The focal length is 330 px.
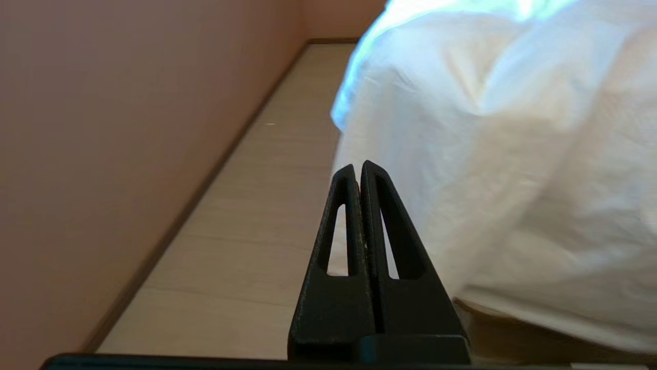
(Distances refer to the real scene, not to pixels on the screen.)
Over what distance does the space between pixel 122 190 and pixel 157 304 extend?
0.32m

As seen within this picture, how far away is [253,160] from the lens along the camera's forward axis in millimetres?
1344

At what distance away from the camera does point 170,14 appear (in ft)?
3.29

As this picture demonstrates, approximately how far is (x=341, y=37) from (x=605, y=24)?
229.5 cm

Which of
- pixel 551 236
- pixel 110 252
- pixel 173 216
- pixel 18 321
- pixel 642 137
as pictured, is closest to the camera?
pixel 642 137

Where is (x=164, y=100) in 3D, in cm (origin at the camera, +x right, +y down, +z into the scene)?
(-51.6, -27.8, 100.3)

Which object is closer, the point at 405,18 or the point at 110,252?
the point at 405,18

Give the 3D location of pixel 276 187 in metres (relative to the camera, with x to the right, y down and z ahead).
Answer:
(-0.206, -0.015, 1.220)

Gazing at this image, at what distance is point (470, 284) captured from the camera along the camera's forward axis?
1.433ft

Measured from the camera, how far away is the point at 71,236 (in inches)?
28.87

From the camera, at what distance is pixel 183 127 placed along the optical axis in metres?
1.09

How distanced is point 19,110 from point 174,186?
478 millimetres

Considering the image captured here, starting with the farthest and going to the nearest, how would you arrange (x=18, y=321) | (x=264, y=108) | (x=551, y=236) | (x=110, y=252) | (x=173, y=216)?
(x=264, y=108) > (x=173, y=216) > (x=110, y=252) > (x=18, y=321) > (x=551, y=236)

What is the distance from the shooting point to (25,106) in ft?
2.06

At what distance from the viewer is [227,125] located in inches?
54.25

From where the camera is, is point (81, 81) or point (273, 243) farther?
point (273, 243)

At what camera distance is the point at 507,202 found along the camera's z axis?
1.021 ft

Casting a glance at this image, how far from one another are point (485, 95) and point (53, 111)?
82.1cm

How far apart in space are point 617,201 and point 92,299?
1.00 meters

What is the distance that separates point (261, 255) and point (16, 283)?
0.54 metres

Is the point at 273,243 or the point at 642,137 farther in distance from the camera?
the point at 273,243

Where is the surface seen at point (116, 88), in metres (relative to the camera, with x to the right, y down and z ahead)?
(-0.551, -0.263, 0.831)

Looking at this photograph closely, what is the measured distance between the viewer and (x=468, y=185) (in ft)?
1.00
